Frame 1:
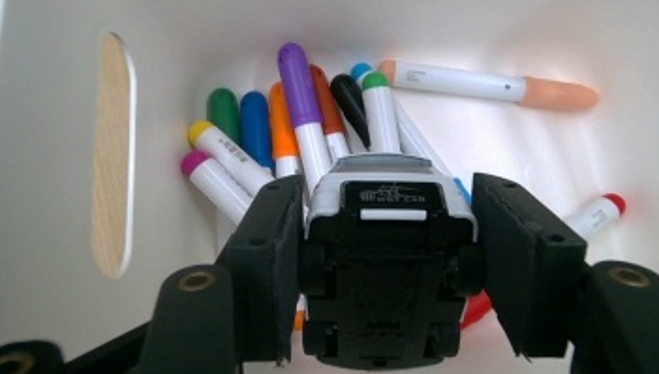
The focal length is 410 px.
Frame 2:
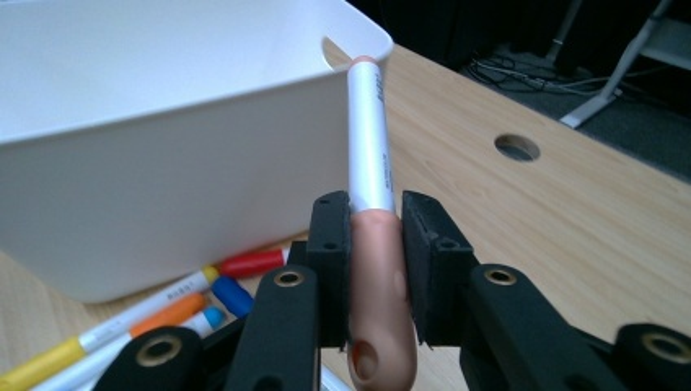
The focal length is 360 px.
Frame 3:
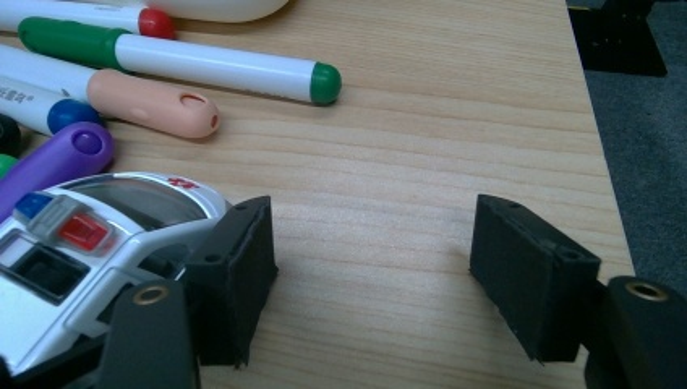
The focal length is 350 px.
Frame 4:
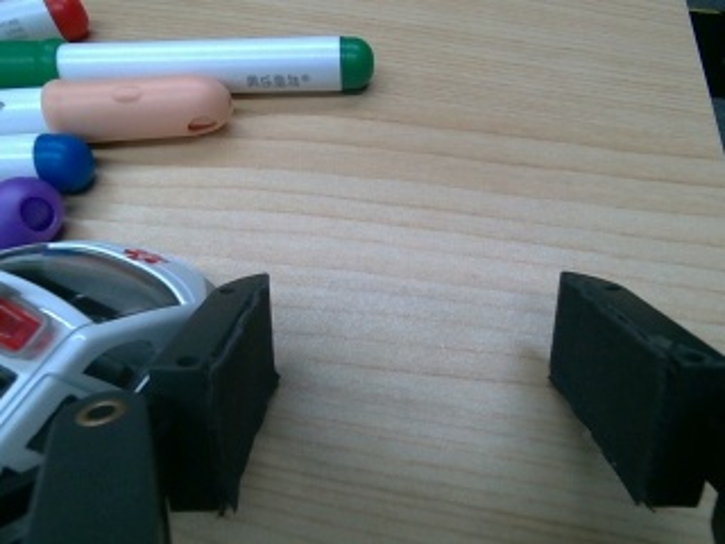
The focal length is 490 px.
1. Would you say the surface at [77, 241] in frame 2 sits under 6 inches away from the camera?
Nope.
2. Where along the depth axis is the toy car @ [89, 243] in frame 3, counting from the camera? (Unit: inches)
Around 2.9 inches.
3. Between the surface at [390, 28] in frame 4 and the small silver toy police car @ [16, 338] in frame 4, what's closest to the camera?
The small silver toy police car @ [16, 338] in frame 4.
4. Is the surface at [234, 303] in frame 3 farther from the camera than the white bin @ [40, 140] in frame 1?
Nope.
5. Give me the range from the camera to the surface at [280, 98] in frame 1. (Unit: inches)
Around 8.9 inches.
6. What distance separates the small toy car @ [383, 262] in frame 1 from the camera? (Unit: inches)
Around 3.4 inches.
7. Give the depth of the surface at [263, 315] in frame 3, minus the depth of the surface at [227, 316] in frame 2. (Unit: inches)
-5.8 inches.
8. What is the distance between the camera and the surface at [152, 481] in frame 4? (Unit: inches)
Around 1.8 inches.
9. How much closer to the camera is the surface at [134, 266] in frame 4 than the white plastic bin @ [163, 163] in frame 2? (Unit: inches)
3.4 inches.
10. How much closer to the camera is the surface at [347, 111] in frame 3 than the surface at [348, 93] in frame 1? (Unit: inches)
3.5 inches.
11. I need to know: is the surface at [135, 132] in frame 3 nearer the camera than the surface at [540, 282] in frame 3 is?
Nope.
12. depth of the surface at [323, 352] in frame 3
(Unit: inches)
Around 3.8 inches.
